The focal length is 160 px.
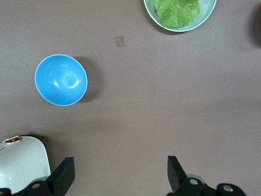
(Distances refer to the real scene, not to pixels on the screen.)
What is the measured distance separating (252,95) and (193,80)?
201 millimetres

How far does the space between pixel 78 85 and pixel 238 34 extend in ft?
1.586

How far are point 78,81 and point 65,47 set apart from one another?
0.100 m

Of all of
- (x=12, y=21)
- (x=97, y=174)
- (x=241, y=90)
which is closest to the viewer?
(x=12, y=21)

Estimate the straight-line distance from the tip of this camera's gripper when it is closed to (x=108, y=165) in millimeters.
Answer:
399

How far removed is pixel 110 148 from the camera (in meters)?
0.513

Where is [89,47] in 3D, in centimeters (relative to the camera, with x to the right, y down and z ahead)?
(-12.1, -14.6, 44.6)

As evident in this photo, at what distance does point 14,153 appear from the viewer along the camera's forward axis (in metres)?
0.391

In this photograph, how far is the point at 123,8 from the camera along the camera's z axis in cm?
42.7

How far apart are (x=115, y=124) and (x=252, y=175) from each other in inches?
20.59

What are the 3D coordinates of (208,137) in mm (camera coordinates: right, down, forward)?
(252, 126, 519)

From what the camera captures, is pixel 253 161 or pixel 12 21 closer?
pixel 12 21

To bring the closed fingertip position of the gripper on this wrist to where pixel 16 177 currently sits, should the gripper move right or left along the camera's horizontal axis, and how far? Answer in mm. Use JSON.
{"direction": "left", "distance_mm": 257}

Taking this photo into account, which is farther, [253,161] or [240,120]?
[253,161]

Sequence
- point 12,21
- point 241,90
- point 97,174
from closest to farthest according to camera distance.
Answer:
1. point 12,21
2. point 241,90
3. point 97,174

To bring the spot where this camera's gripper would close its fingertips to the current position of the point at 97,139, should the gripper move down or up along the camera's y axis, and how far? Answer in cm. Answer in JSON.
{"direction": "down", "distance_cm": 6.3}

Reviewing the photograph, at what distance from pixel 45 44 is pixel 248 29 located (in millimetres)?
581

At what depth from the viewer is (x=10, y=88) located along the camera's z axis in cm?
45.9

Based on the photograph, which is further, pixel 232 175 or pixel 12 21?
pixel 232 175

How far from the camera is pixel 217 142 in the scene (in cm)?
52.4

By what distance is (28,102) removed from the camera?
47.0 centimetres

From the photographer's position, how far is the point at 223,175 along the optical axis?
1.814 ft

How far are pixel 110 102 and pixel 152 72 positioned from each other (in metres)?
0.153

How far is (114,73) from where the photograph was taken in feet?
1.520

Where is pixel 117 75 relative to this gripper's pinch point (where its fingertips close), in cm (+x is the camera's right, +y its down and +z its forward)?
(-3.2, -13.5, 30.0)

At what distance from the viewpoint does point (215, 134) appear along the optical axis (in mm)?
518

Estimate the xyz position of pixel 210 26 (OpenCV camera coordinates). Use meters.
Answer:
(0.226, -0.208, 0.446)
